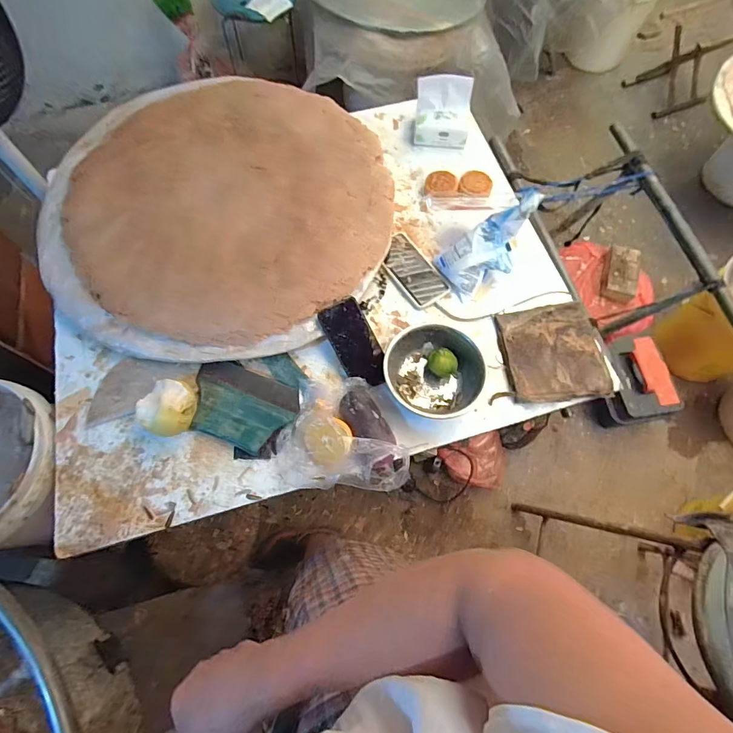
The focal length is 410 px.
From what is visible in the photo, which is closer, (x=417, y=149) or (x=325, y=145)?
(x=325, y=145)

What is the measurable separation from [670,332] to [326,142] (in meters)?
1.333

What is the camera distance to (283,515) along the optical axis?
4.108 feet

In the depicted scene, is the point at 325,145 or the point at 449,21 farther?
the point at 449,21

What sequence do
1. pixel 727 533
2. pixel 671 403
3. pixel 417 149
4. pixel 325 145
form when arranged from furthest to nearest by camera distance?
pixel 671 403 → pixel 417 149 → pixel 325 145 → pixel 727 533

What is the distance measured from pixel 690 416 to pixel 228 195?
5.268 ft

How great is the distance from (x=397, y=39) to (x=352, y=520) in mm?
1604

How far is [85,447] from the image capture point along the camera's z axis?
670mm

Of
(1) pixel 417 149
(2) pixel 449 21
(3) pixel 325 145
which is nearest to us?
(3) pixel 325 145

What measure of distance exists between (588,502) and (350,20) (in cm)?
180.9

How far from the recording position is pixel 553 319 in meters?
0.752

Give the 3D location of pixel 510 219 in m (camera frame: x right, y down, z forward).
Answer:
(0.253, -0.258, 0.716)

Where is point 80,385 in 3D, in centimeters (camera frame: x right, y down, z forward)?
(-49.7, 3.3, 70.8)

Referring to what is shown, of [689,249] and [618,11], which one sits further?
[618,11]

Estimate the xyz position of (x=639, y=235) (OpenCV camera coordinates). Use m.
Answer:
(1.128, -0.542, 1.682)

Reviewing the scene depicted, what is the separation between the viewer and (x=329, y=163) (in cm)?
81.2

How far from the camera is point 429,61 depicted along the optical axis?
4.798ft

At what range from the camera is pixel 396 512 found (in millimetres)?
1285

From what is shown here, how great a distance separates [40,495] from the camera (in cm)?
66.1

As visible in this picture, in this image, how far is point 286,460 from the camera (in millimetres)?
659

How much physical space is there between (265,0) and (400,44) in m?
0.522

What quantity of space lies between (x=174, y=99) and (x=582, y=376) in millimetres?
1025

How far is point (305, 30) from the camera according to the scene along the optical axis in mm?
1535
